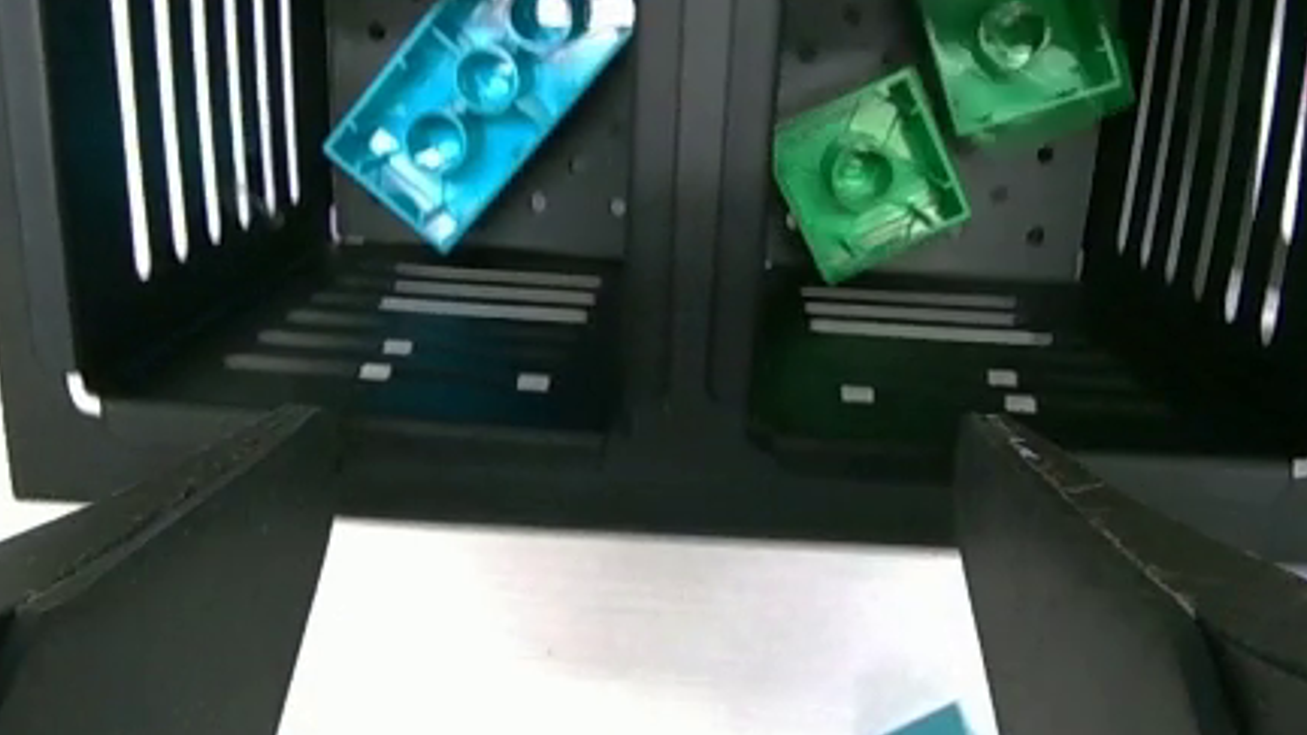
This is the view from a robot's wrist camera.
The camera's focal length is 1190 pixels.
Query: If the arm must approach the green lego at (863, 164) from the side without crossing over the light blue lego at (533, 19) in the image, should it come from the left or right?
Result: right
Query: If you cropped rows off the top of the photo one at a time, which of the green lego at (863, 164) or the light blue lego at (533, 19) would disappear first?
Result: the light blue lego
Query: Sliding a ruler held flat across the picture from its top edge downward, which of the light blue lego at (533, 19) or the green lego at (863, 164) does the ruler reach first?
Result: the light blue lego
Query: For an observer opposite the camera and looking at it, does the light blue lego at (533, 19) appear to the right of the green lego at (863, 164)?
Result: yes
